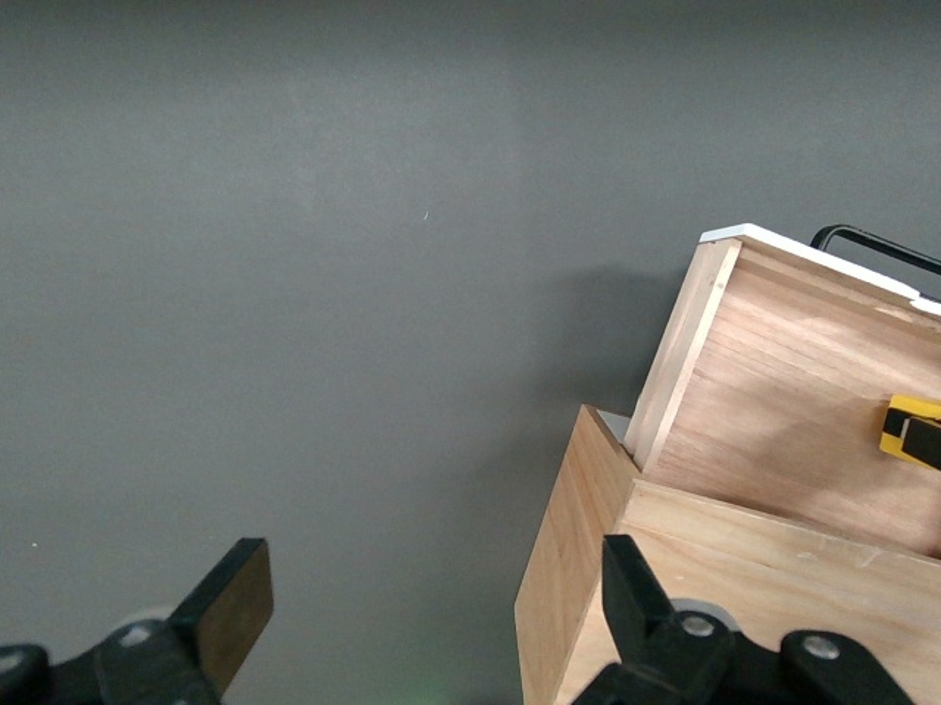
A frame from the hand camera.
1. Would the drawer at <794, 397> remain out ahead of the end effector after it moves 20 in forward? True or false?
false
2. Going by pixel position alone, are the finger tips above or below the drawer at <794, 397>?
below
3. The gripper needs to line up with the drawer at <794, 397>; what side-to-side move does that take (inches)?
11.3 in to the right
